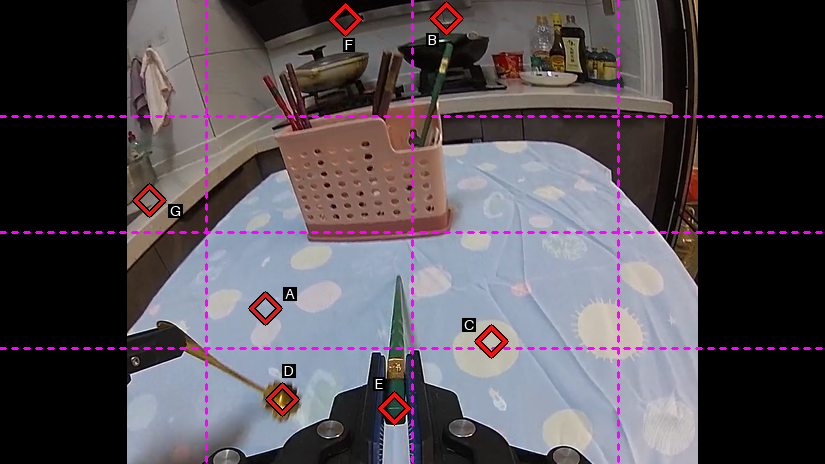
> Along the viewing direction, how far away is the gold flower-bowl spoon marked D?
21.5 centimeters.
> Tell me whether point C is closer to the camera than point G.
Yep.
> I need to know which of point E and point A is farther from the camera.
Point A.
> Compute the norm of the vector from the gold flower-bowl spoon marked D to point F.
143.0 centimeters.
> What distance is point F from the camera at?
119.2 centimeters.
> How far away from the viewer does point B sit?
122.4 centimeters.
